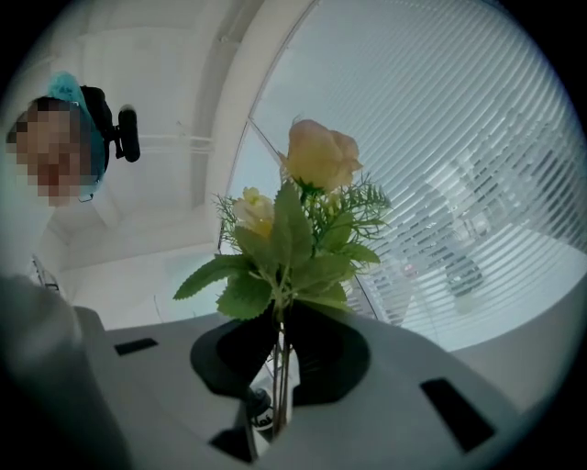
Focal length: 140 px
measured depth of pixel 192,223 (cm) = 220
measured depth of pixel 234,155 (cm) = 104
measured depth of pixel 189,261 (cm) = 185
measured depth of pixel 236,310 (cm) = 7
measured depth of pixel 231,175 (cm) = 113
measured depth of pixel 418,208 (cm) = 27
